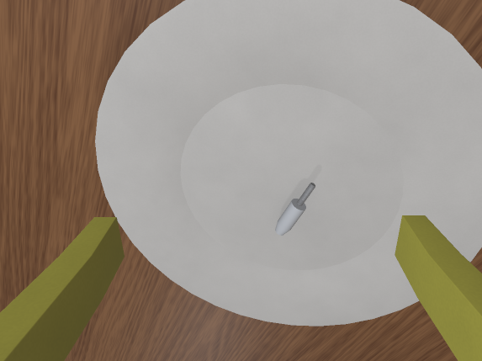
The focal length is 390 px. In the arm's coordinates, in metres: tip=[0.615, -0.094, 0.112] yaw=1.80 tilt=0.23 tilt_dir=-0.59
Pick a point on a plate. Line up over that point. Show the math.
Plate: at (289, 123)
Where the gripper would land: (288, 119)
Error right in the image ≈ 0.001 m
Error up in the image ≈ -0.002 m
Image right, in the arm's axes = (cos(yaw), sin(yaw)) = (cos(1.80), sin(1.80)) = (-0.227, 0.974)
Image up, in the arm's axes = (-sin(yaw), cos(yaw)) = (-0.974, -0.227)
Move = error right · image right + error up · image up = 0.001 · (-0.227, 0.974) + (-0.002) · (-0.974, -0.227) = (0.002, 0.001) m
Target = tip + move = (0.615, -0.094) + (0.002, 0.001) = (0.617, -0.093) m
Length of the move = √(0.002² + 0.001²) = 0.002 m
Lined up to begin with (within 0.02 m)? 0.002 < 0.02, so yes
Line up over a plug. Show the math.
Plug: at (293, 212)
Where the gripper would land: (288, 119)
Error right in the image ≈ 0.006 m
Error up in the image ≈ -0.058 m
Image right, in the arm's axes = (cos(yaw), sin(yaw)) = (cos(1.80), sin(1.80)) = (-0.227, 0.974)
Image up, in the arm's axes = (-sin(yaw), cos(yaw)) = (-0.974, -0.227)
Move = error right · image right + error up · image up = 0.006 · (-0.227, 0.974) + (-0.058) · (-0.974, -0.227) = (0.055, 0.019) m
Target = tip + move = (0.615, -0.094) + (0.055, 0.019) = (0.670, -0.075) m
Length of the move = √(0.055² + 0.019²) = 0.058 m
Lined up to begin with (within 0.02 m)? 0.058 ≥ 0.02, so no
